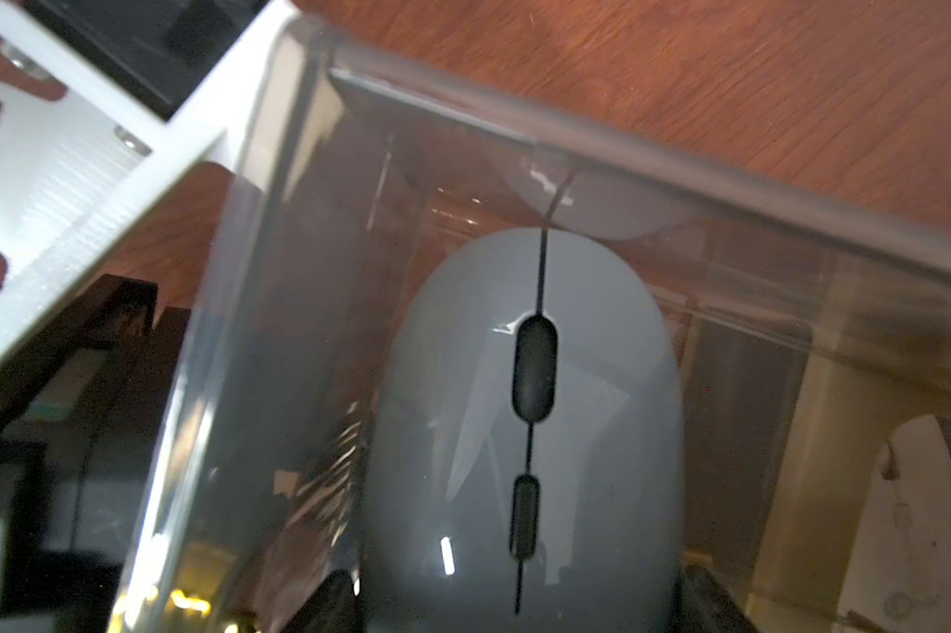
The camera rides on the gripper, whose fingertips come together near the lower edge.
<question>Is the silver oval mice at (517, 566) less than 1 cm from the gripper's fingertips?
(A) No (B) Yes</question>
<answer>A</answer>
